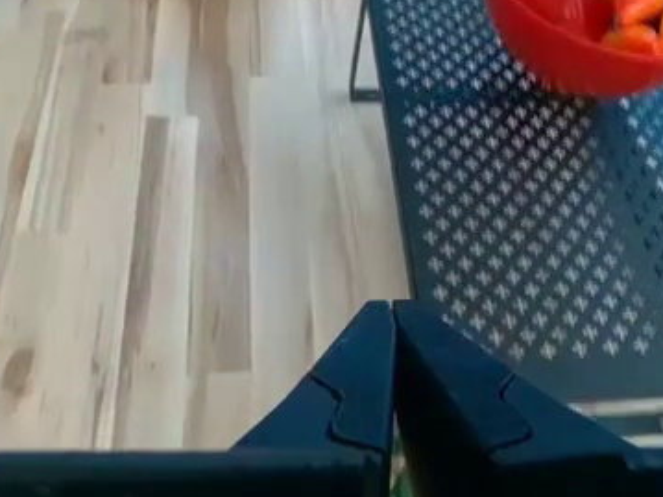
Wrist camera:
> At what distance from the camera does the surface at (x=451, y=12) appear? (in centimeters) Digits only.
40.3
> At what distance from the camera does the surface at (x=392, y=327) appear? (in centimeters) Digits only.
9.2
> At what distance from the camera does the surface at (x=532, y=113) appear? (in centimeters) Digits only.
36.0
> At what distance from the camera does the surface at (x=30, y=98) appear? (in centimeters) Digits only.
51.3
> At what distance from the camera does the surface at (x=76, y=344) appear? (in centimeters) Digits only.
41.0
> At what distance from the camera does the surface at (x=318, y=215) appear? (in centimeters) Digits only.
47.4
